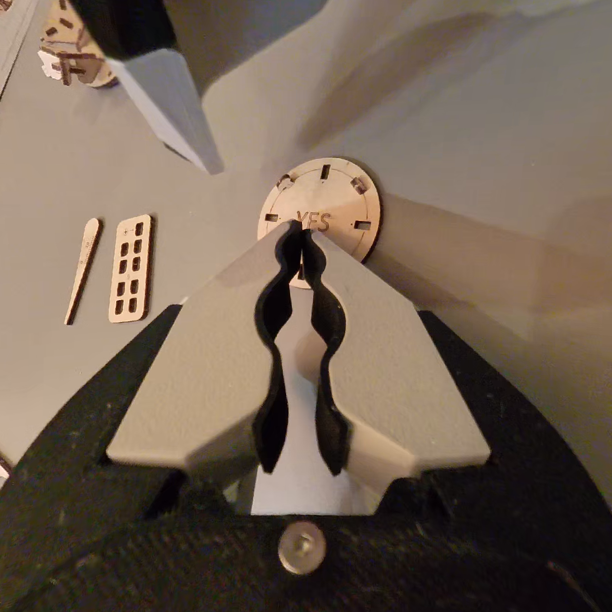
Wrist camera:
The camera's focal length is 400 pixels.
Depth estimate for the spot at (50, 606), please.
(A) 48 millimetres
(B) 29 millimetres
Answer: A
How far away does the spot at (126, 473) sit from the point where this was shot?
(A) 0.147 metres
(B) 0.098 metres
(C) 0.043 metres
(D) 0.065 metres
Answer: D
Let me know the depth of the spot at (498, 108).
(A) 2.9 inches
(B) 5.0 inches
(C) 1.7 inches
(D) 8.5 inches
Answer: B
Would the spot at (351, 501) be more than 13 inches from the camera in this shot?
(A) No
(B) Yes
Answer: A
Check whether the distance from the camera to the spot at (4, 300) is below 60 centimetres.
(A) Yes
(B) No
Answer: A
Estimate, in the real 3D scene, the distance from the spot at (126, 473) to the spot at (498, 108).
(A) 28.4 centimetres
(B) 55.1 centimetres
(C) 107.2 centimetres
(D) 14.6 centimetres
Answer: D
